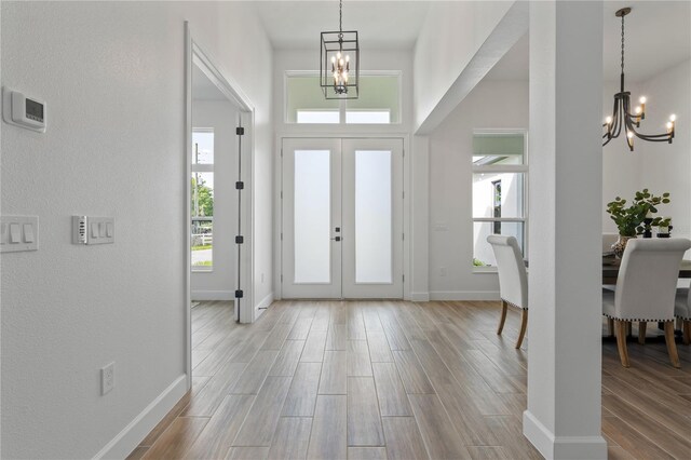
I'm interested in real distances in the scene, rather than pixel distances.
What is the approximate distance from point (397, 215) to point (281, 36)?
2.90 metres

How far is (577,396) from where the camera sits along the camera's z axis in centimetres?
181

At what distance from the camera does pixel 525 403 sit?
2.41m

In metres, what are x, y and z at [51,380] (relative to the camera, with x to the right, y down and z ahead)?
(-1.03, 0.53, 1.41)

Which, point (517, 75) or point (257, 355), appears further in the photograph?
point (517, 75)

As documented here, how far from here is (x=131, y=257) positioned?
1.95 metres

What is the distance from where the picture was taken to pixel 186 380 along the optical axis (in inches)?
102

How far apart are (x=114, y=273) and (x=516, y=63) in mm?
5367

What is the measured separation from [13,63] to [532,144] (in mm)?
2145

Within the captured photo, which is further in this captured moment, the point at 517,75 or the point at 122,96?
the point at 517,75

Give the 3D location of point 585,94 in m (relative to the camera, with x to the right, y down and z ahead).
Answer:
(1.09, -0.61, 1.82)

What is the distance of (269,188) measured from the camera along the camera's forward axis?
5520 millimetres

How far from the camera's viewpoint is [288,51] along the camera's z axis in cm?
582

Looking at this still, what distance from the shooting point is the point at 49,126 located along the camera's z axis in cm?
141

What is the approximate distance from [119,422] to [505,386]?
2.26 m

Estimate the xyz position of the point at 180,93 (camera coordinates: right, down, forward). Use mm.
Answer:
(-1054, -874, 2584)

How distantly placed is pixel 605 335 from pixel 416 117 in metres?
3.41

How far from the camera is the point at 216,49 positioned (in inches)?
129

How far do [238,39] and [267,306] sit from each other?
3124 mm

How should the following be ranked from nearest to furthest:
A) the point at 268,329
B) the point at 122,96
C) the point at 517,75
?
1. the point at 122,96
2. the point at 268,329
3. the point at 517,75

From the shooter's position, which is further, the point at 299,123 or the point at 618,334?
the point at 299,123

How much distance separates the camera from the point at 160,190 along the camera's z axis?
2281 mm

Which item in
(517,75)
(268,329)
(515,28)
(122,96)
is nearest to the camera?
(122,96)
